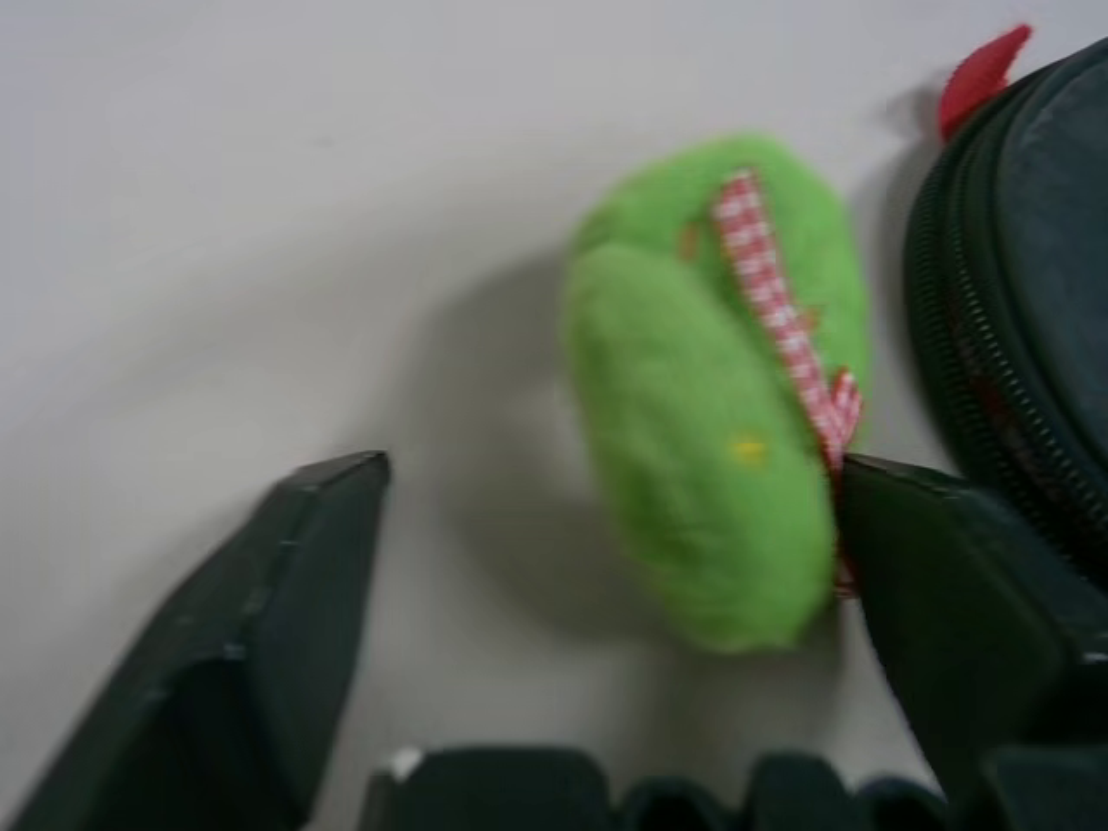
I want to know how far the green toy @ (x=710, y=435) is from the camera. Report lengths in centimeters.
7.7
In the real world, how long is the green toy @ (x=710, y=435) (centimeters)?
7.2
